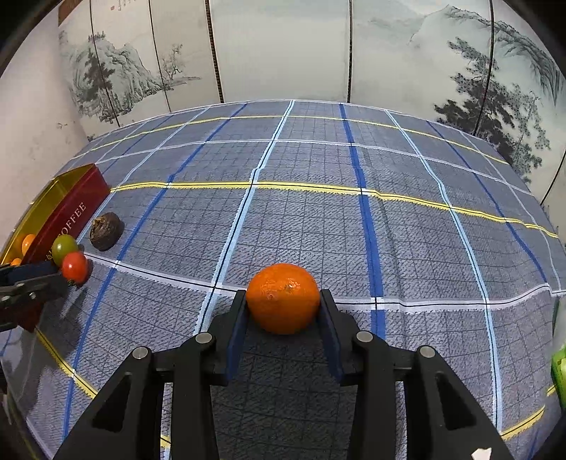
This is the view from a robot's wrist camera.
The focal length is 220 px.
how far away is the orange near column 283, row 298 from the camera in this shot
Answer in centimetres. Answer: The picture puts the orange near column 283, row 298 at a depth of 10.0 cm.
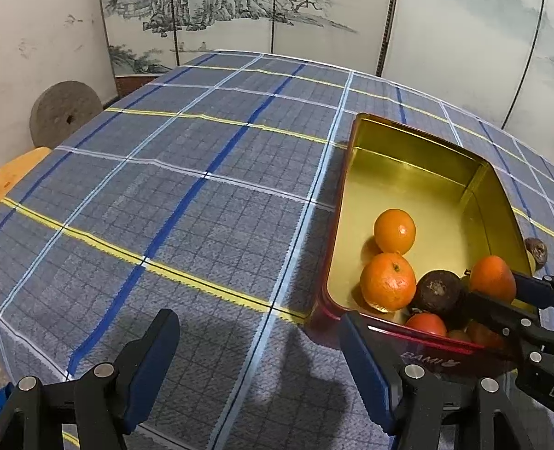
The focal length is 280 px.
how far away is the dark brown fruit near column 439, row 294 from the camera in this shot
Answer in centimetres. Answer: The picture puts the dark brown fruit near column 439, row 294 at a depth of 16.9 cm.
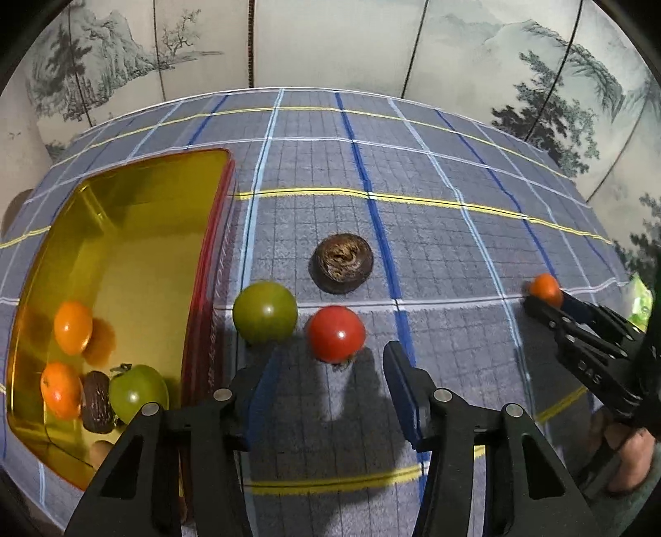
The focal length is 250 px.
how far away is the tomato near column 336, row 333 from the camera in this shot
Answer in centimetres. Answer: The picture puts the tomato near column 336, row 333 at a depth of 12.6 cm.
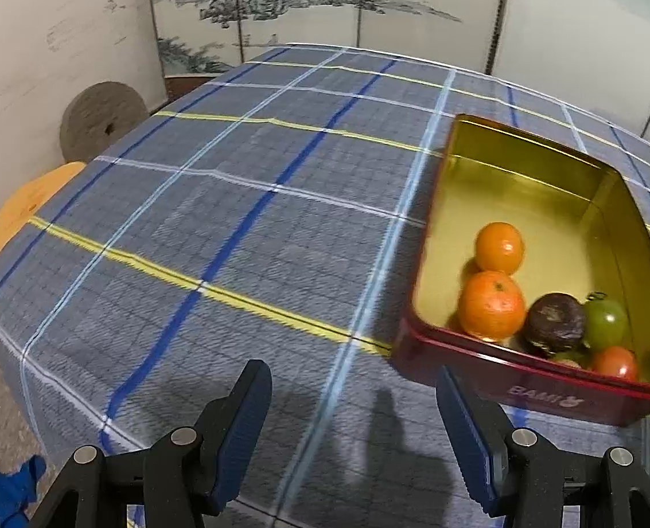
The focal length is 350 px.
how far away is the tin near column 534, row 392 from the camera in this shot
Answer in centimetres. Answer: The picture puts the tin near column 534, row 392 at a depth of 14.3 cm.
